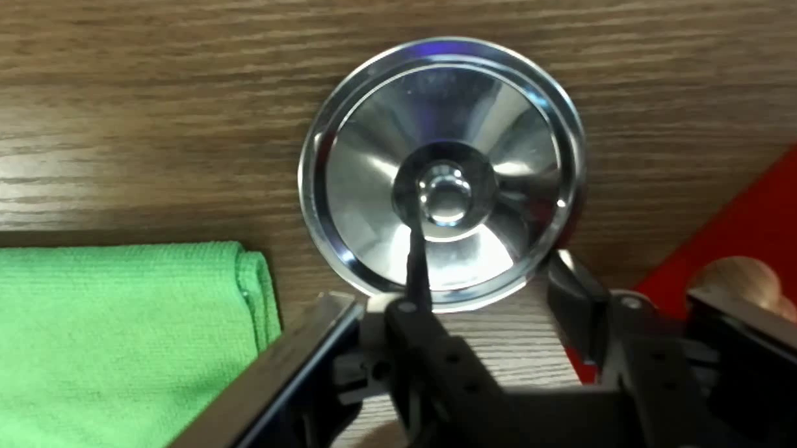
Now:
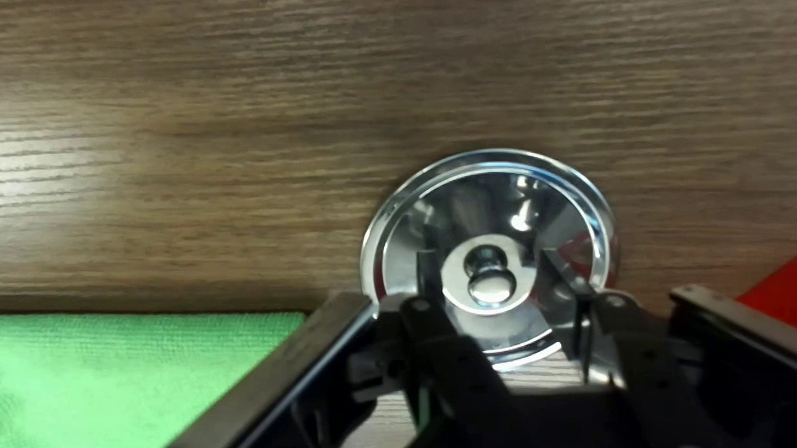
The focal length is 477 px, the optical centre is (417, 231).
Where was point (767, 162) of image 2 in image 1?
[746, 50]
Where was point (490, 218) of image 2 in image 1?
[443, 122]
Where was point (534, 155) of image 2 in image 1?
[490, 45]
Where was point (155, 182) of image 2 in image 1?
[58, 83]
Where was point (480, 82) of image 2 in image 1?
out of view
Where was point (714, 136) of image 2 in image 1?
[688, 18]
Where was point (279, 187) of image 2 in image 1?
[203, 88]
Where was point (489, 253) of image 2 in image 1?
[444, 162]
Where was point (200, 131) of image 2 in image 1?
[107, 17]
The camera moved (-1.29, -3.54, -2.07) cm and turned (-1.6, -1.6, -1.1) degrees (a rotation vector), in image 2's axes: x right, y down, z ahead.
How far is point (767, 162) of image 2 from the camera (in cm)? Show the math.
In image 1: (746, 50)
Lens distortion: small
Without the rotation = (746, 50) rotated by (1.6, 1.6, 1.1) degrees = (774, 37)
Shift in y = 37 - 162 = -125 px
Pixels from centre = 37 - 231 = -194 px
Depth = (focal length * move down - pixels from centre * move ahead) / shift = (477 * (-3.54) - (-194) * (-2.07)) / (-125) = (-1688.58 - 401.58) / (-125) = -2090.16 / (-125) = 16.7 cm
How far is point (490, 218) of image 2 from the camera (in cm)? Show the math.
In image 1: (443, 122)
Lens distortion: small
Without the rotation = (443, 122) rotated by (1.6, 1.6, 1.1) degrees = (459, 108)
Shift in y = 108 - 218 = -110 px
Pixels from centre = 108 - 231 = -123 px
Depth = (focal length * move down - pixels from centre * move ahead) / shift = (477 * (-3.54) - (-123) * (-2.07)) / (-110) = (-1688.58 - 254.61) / (-110) = -1943.19 / (-110) = 17.7 cm
